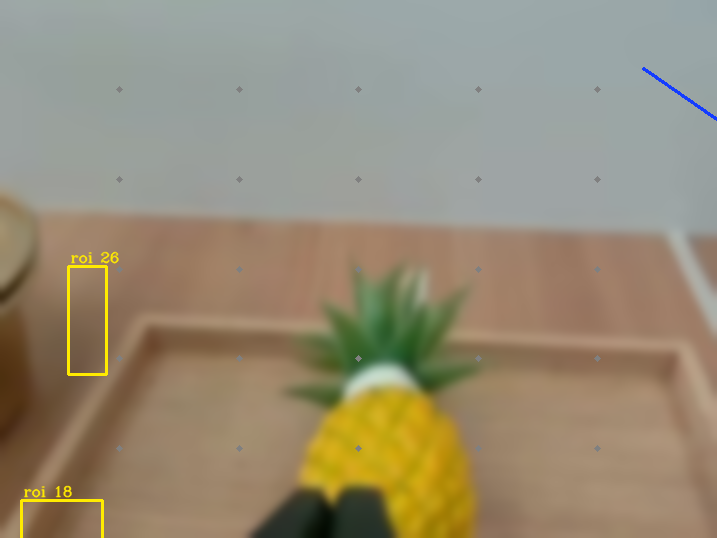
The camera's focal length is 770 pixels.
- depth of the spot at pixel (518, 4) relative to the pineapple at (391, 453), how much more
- About 19.2 centimetres
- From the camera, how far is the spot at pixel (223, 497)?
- About 28.8 centimetres
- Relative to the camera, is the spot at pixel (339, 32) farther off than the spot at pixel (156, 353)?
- Yes
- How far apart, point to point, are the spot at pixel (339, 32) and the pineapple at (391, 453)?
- About 28.4 centimetres
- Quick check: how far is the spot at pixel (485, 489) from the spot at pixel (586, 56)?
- About 26.1 centimetres
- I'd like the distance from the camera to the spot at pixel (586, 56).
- About 42.8 centimetres
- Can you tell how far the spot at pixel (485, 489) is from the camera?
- About 28.6 centimetres
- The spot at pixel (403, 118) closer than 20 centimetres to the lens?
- No
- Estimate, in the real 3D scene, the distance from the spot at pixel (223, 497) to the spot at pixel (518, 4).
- About 29.8 centimetres
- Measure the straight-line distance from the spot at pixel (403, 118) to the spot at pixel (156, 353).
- About 20.1 centimetres
